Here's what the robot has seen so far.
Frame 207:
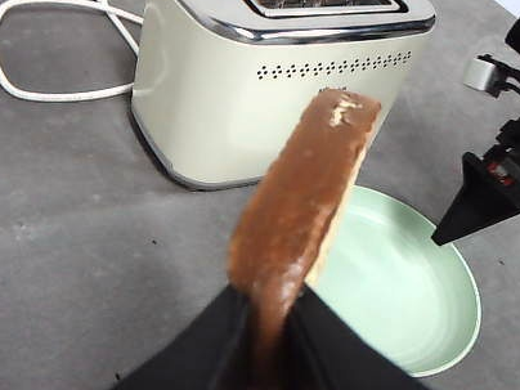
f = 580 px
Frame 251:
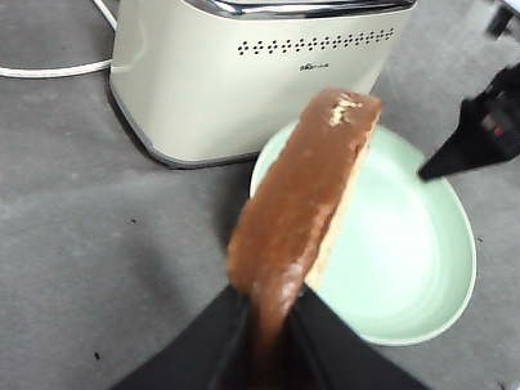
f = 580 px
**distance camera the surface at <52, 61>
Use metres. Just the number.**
0.593

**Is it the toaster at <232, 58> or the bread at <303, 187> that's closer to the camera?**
bread

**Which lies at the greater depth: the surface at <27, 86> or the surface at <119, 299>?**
surface at <27, 86>

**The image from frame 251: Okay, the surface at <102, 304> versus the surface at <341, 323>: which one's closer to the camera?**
surface at <341, 323>

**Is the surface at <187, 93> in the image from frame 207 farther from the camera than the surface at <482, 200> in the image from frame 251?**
No

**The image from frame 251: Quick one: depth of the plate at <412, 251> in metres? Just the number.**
0.516

